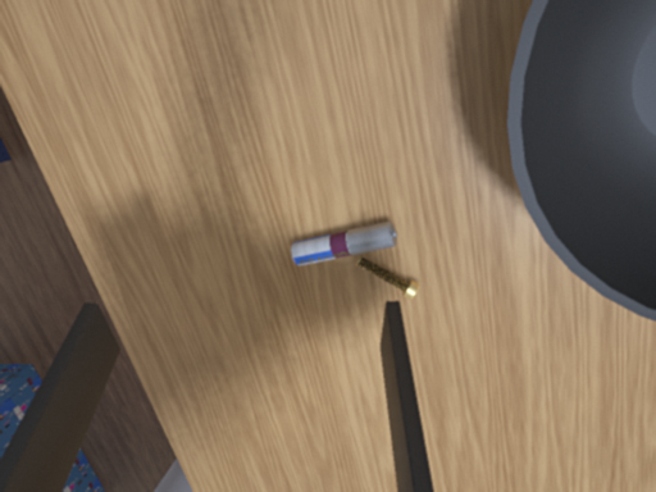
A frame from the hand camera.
How far does the spot at x=533, y=83 lie from the point of view of this shot?
=> 0.121m.
Of the two, the spot at x=108, y=392 and the spot at x=106, y=58, which one is farther back?
=> The spot at x=108, y=392.
Is the gap between the camera and the bolt at x=390, y=278 smaller than 0.37m?
=> Yes.
which one is more distant the spot at x=300, y=115 or the spot at x=30, y=233
=> The spot at x=30, y=233.
What depth does the camera see the battery at x=345, y=244 at?
=> 0.179m.
how far away is the spot at x=278, y=98 from the camera in this shot
=> 0.172m.
